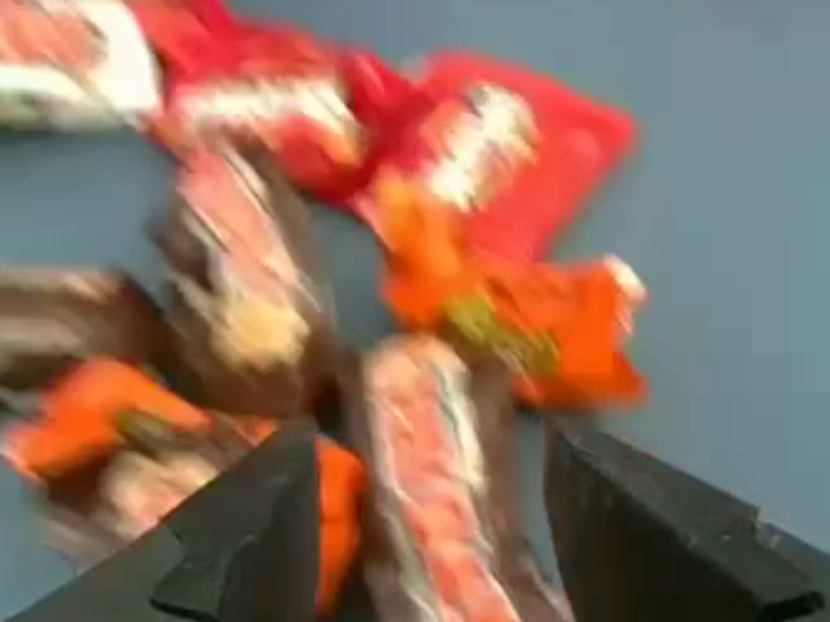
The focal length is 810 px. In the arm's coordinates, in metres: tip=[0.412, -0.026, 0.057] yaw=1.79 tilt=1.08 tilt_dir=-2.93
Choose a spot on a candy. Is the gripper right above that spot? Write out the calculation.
Candy: at (415, 459)
Going straight down, the gripper lands at: (417, 583)
Error right in the picture ≈ 0.000 m
Error up in the picture ≈ 0.022 m
Picture right, in the arm's axes = (cos(yaw), sin(yaw)) = (cos(1.79), sin(1.79)) = (-0.217, 0.976)
Picture up, in the arm's axes = (-sin(yaw), cos(yaw)) = (-0.976, -0.217)
Move = error right × picture right + error up × picture up = 0.000 × (-0.217, 0.976) + 0.022 × (-0.976, -0.217) = (-0.021, -0.005) m
Goal = tip + move = (0.412, -0.026) + (-0.021, -0.005) = (0.391, -0.031) m
Distance to move = √((-0.021)² + (-0.005)²) = 0.022 m
Lined up (within 0.02 m)? 0.022 ≥ 0.02, so no
